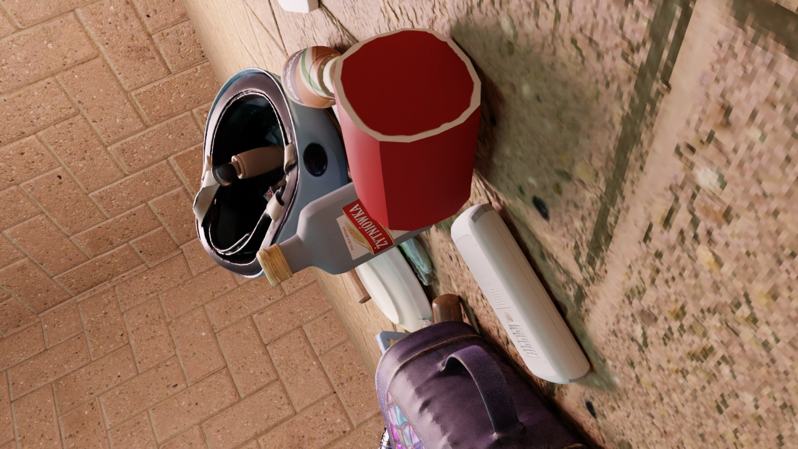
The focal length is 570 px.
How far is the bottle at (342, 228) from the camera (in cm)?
52.6
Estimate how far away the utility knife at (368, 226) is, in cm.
68.4
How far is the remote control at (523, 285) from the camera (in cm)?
40.5
